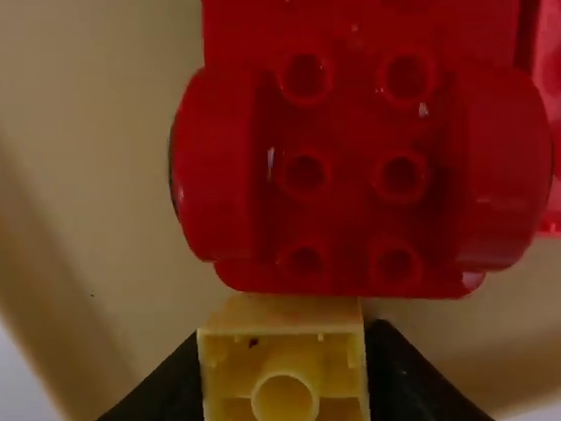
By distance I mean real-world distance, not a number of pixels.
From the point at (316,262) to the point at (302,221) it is 0.8 cm.
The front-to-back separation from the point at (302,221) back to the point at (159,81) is 2.3 cm.
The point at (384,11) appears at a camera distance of 6.0 cm.
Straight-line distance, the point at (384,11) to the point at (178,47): 4.8 cm.
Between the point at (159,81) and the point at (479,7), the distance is 6.6 cm.
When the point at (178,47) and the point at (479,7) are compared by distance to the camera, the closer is the point at (479,7).
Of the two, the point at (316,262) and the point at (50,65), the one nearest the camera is the point at (316,262).
